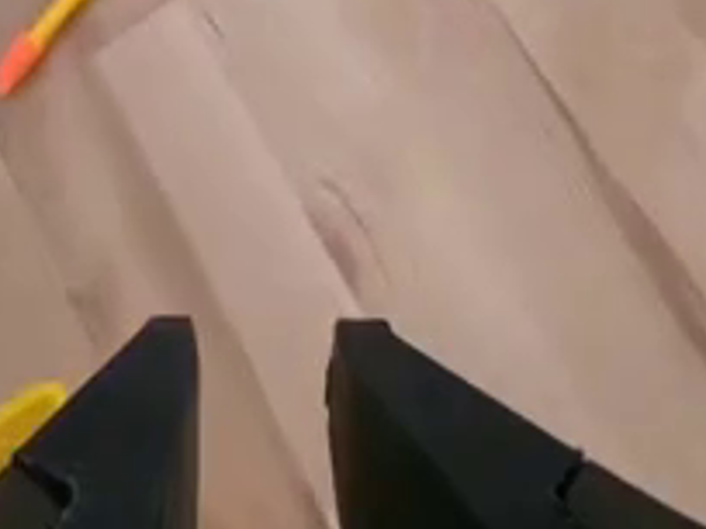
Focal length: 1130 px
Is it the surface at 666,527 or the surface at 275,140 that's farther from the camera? the surface at 275,140
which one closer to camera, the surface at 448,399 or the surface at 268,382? the surface at 448,399
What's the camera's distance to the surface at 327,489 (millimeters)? 387 mm
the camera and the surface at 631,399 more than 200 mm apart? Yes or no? yes
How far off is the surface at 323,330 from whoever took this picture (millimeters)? 392 mm
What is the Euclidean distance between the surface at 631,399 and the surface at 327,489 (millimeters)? 102 mm
